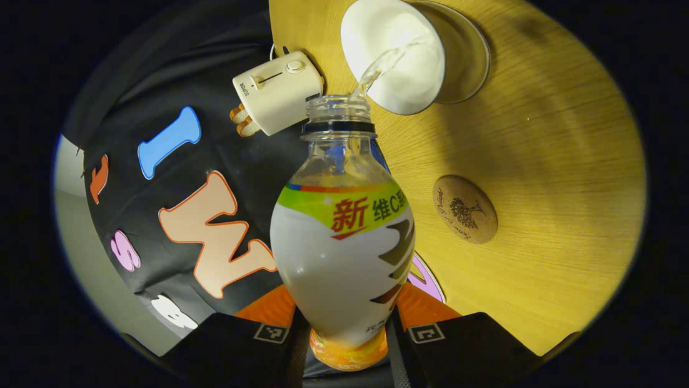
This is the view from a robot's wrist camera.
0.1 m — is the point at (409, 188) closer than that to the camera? nope
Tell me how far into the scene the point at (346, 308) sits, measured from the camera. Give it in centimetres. Its depth is about 7.7 cm.
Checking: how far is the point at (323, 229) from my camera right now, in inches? Roughly 2.8 in.
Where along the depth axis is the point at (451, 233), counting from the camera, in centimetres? Estimated at 25.7 cm.
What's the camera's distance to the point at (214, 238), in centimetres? 55.9 cm from the camera.
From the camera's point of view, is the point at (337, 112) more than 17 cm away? nope
